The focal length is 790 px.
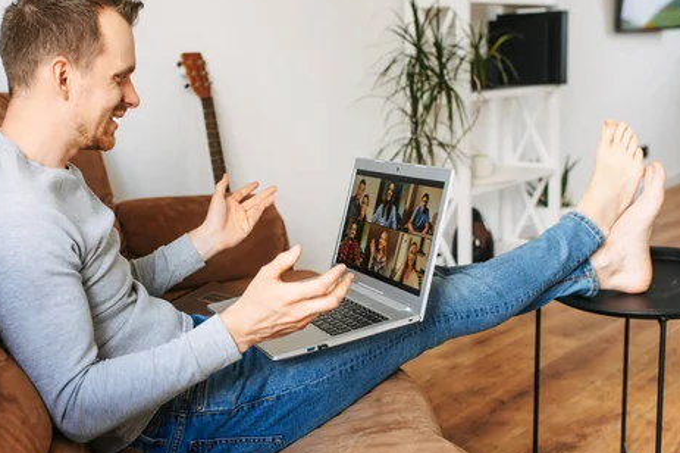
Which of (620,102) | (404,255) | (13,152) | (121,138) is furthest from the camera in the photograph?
(620,102)

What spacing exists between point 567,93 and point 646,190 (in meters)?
2.70

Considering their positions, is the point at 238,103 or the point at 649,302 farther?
the point at 238,103

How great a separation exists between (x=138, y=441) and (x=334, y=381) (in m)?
0.33

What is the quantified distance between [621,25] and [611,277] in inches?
138

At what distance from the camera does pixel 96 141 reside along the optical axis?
121 centimetres

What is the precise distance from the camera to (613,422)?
2.12 metres

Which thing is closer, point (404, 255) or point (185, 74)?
point (404, 255)

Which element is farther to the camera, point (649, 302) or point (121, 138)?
point (121, 138)

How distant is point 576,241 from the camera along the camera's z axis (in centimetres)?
162

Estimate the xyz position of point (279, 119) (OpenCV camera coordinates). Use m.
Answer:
(-0.22, -0.38, 2.80)

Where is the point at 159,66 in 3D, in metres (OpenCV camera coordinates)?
(-0.56, -0.49, 2.40)

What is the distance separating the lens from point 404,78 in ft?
10.4

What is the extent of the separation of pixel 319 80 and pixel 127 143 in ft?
2.78

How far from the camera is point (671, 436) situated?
2.04 metres

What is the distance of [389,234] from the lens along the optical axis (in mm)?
1511

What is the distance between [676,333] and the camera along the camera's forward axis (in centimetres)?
277

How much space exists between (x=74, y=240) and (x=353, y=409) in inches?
22.5

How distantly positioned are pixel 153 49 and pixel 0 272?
1.49 meters

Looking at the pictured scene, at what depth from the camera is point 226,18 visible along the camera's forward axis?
2.56 metres

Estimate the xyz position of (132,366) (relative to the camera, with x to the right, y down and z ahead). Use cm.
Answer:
(-28, 19, 105)

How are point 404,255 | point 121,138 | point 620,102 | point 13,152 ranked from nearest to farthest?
point 13,152, point 404,255, point 121,138, point 620,102

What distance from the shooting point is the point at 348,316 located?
1433 mm
